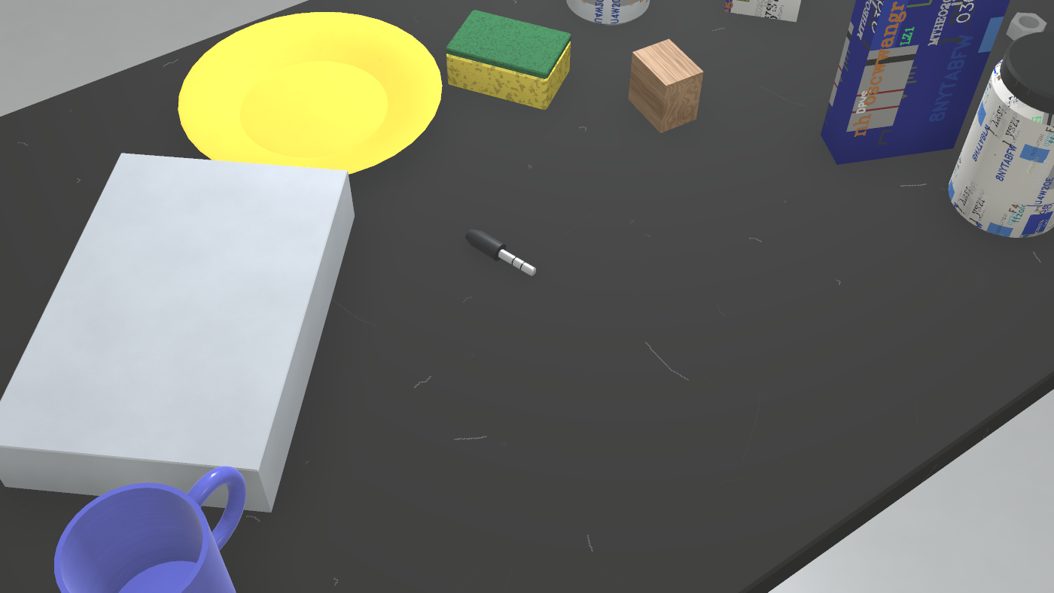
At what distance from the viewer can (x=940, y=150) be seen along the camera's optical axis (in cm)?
89.0

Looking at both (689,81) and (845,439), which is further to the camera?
(689,81)

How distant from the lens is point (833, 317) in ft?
2.566

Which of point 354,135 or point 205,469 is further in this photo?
point 354,135

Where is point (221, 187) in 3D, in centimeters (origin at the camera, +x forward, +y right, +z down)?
(79.3, -20.9, -7.4)

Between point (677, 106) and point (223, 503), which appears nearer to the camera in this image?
point (223, 503)

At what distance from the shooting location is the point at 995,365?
2.483 feet

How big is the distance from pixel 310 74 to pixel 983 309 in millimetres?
543

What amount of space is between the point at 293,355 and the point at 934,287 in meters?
0.436

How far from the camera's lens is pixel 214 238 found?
762mm

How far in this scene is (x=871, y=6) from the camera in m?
0.785

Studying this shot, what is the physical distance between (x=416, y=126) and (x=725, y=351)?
294 mm

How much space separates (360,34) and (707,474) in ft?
1.573

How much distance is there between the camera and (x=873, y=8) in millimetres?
782

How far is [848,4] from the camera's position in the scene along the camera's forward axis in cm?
101.3

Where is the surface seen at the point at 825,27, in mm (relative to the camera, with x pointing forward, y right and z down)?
(991, 255, -230)

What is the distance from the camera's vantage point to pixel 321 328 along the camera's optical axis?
0.767 meters
